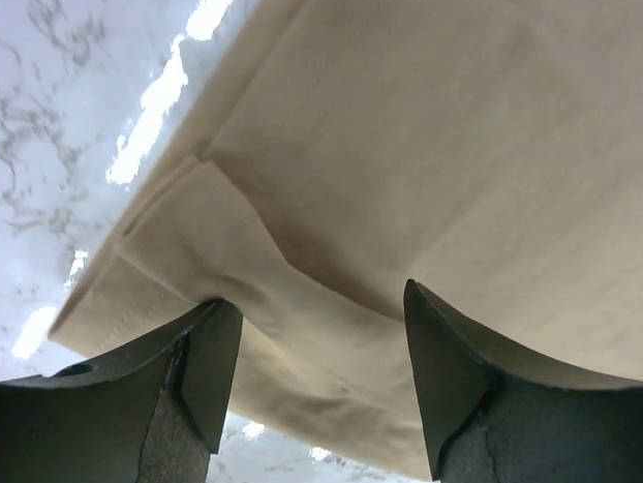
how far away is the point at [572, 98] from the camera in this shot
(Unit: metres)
0.125

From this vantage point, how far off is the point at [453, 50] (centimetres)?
11.5

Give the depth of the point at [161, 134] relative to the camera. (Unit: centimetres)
12.3

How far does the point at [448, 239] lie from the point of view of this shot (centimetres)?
15.1

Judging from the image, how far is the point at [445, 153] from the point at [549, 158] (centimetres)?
3.7

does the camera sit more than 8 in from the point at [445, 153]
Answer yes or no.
no

